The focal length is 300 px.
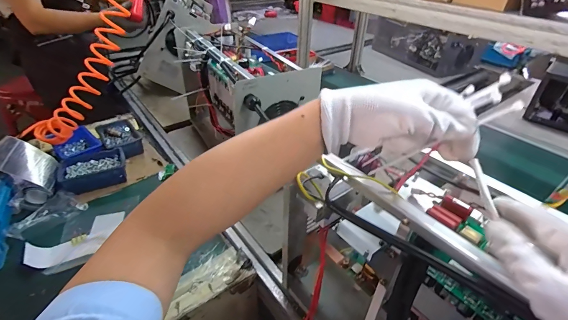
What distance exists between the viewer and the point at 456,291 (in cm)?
29.1

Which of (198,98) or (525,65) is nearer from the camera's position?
(198,98)

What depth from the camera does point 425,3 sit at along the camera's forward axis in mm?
815

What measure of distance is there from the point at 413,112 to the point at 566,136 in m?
1.131

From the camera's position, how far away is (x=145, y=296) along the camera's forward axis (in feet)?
0.739

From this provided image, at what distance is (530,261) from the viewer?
212mm

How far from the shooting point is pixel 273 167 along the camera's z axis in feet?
0.944

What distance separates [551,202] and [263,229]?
0.527 meters

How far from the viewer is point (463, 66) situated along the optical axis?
1.477 metres

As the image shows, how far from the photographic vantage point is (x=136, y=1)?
984 millimetres

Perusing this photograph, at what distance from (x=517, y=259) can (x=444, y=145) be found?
11.4cm

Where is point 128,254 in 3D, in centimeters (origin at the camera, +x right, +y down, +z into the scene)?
(-12.9, 7.8, 25.0)

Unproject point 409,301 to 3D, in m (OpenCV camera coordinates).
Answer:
(0.123, 0.139, 0.296)

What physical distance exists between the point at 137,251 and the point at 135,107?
3.522ft

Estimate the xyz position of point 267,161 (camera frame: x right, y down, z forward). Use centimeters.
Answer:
(-1.6, 0.2, 28.2)

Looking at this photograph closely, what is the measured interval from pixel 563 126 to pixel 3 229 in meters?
1.804

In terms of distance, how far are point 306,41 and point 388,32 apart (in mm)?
805

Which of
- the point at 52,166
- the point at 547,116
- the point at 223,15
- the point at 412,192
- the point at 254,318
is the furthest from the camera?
the point at 223,15

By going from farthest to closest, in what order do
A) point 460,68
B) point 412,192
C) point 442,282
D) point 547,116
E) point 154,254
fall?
point 460,68
point 547,116
point 412,192
point 442,282
point 154,254

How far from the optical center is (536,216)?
236 millimetres

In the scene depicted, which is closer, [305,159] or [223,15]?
[305,159]

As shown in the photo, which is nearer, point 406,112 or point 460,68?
point 406,112

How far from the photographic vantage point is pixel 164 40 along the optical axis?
1.112m
